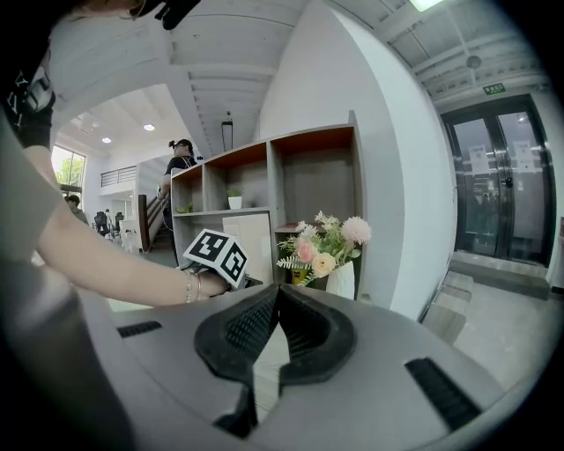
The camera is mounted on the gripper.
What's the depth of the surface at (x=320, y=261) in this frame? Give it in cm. 22.2 centimetres
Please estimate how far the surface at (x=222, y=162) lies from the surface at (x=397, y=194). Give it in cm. 63.8 centimetres
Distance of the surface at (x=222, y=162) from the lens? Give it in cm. 50.4 centimetres
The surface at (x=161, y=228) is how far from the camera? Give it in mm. 2896 millimetres
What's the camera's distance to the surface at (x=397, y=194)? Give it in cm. 30.7 centimetres
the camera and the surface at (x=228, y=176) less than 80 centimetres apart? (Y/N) Y
